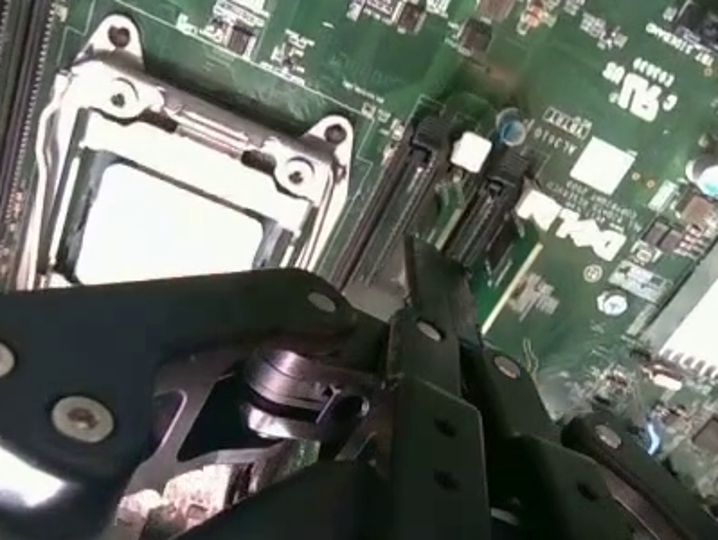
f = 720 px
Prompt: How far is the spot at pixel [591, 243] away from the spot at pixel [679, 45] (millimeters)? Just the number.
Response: 55

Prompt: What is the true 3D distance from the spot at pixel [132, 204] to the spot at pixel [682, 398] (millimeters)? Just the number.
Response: 176

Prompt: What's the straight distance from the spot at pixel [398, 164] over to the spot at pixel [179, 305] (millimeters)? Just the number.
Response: 99

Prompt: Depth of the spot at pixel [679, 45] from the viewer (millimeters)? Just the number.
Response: 173

